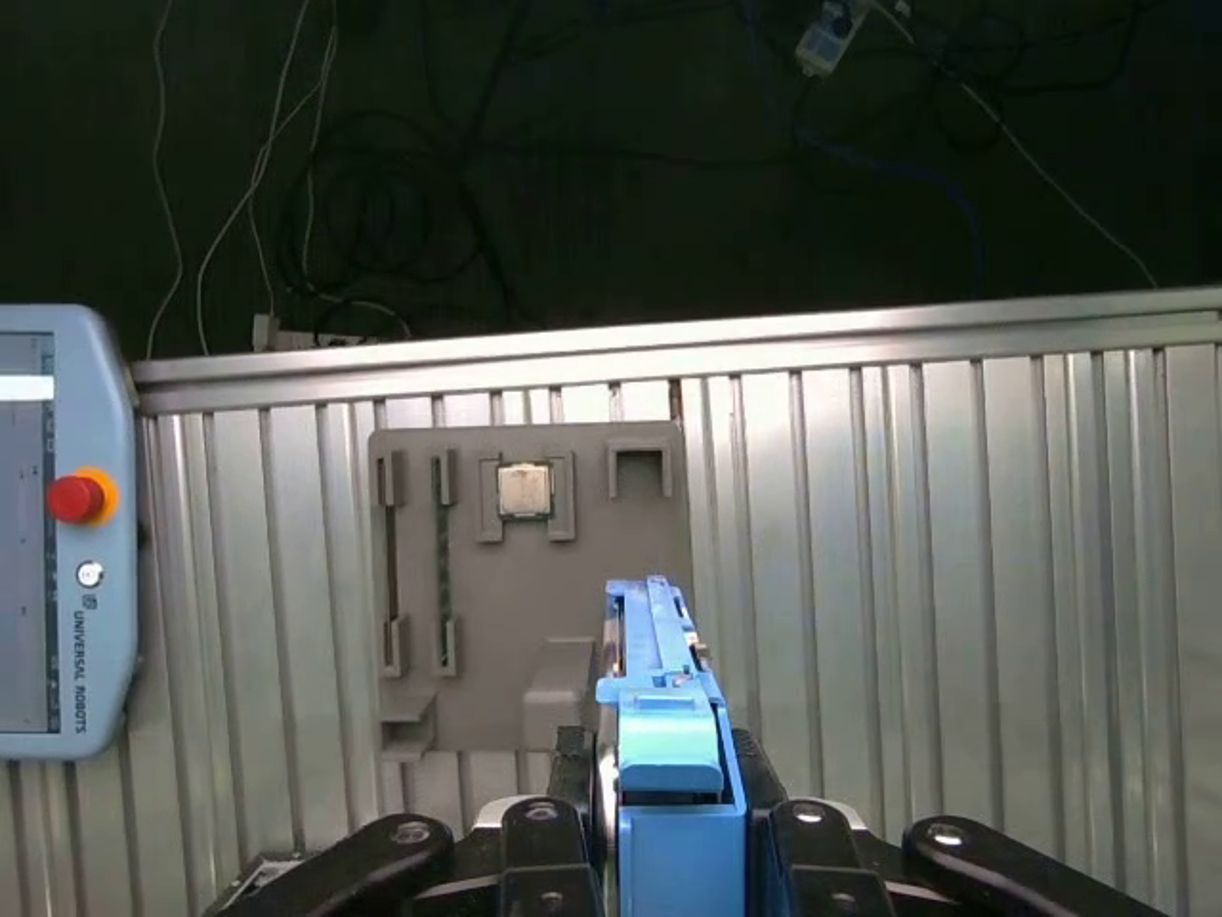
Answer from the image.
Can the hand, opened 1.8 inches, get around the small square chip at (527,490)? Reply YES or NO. YES.
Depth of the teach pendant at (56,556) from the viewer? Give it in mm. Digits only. 483
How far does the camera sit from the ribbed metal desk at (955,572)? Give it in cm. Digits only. 50.2
